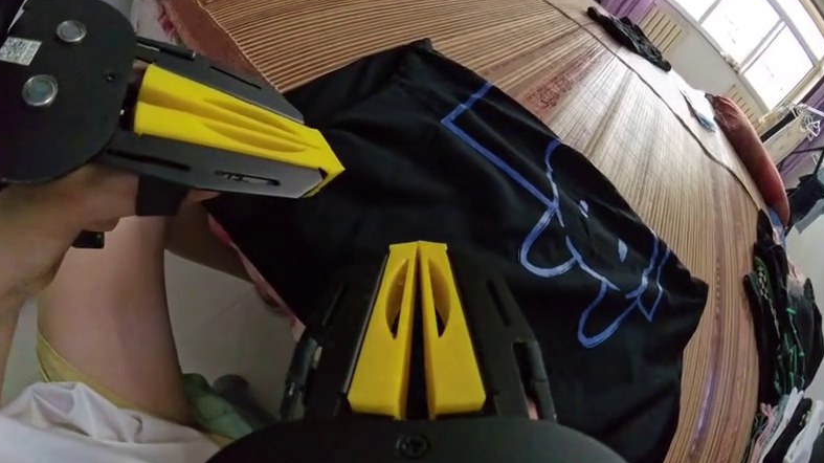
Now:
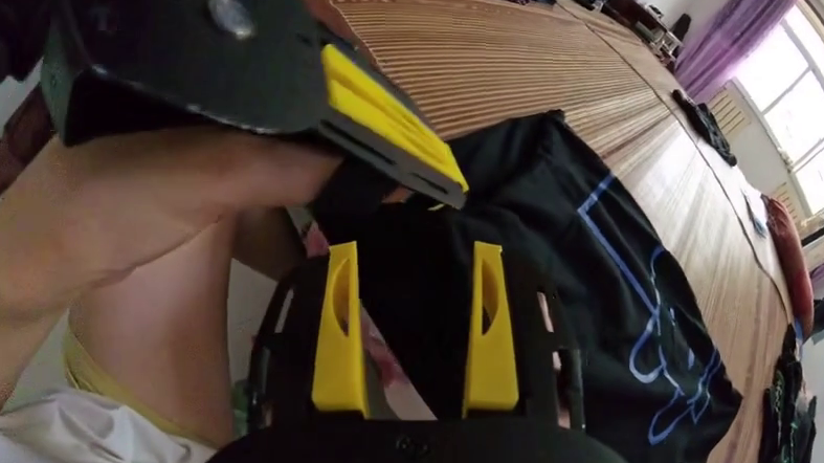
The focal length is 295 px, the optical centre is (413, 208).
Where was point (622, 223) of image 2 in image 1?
[500, 125]
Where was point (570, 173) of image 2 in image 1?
[432, 91]
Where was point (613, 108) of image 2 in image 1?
[503, 30]
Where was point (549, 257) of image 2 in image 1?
[398, 165]
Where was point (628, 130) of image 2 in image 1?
[522, 47]
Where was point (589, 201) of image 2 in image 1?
[457, 111]
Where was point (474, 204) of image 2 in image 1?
hidden
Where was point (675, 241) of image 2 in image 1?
[587, 140]
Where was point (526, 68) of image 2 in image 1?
[395, 12]
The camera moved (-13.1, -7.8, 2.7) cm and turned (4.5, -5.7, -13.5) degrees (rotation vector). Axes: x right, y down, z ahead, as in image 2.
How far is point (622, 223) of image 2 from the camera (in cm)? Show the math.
In image 1: (500, 125)
Lens distortion: too large to triangulate
Depth ~ 40.7 cm
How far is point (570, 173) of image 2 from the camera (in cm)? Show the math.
In image 1: (432, 91)
Lens distortion: too large to triangulate
Depth ~ 41.5 cm
